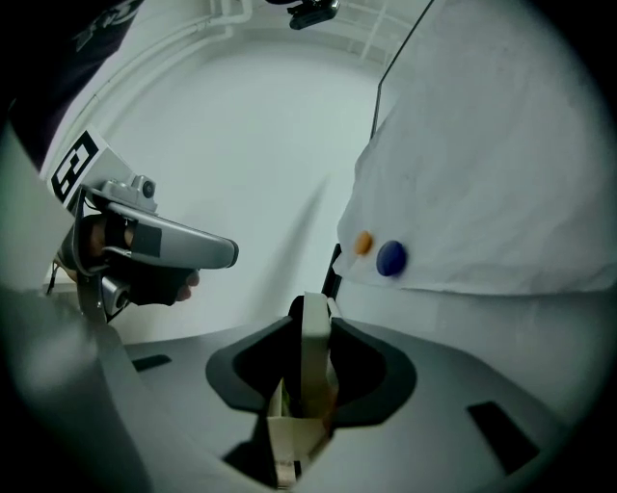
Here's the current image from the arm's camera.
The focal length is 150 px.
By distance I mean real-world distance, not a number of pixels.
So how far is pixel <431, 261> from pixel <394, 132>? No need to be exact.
15 cm
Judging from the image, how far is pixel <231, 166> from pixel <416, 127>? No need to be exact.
68 cm
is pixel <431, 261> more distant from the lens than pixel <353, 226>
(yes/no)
no
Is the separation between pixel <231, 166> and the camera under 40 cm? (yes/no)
no
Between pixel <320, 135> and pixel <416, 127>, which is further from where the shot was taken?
pixel <320, 135>
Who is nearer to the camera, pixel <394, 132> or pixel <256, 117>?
pixel <394, 132>
